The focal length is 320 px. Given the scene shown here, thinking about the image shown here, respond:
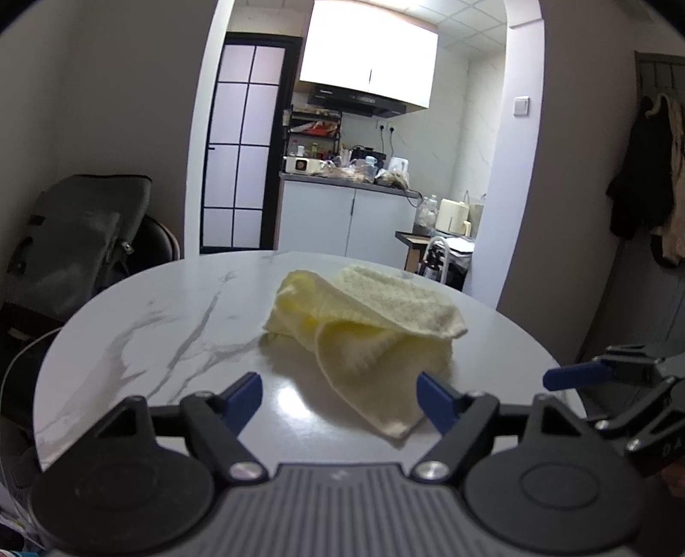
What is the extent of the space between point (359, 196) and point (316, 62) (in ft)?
3.41

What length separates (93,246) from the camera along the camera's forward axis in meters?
0.53

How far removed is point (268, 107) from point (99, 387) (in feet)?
8.44

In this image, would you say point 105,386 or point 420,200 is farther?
point 420,200

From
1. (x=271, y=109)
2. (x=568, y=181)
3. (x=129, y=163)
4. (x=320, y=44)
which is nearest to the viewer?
(x=129, y=163)

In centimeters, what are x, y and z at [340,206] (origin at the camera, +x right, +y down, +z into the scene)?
(0.5, -64.9, 209.0)

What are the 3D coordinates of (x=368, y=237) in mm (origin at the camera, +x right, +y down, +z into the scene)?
(208, -464, 2238)

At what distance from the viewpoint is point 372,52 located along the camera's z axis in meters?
1.74

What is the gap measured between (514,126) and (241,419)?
55.66 inches

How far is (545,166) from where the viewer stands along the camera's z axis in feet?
3.17

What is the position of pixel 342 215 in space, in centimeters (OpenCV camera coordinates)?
(2.0, -59.5, 212.6)

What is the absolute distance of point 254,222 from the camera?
2.54 m

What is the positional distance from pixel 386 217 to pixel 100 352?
2150mm

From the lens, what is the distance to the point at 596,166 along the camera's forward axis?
3.323 ft

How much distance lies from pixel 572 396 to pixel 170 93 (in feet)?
3.41

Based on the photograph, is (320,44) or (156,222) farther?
(320,44)

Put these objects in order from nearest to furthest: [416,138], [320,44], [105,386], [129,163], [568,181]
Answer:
[105,386] → [129,163] → [568,181] → [320,44] → [416,138]

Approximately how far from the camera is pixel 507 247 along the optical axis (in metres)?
1.13

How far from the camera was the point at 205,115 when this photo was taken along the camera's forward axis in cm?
83.9

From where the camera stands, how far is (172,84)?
0.62 metres

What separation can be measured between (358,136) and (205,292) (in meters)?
2.44

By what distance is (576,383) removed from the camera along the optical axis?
0.19 meters

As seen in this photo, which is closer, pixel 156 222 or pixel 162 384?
pixel 162 384
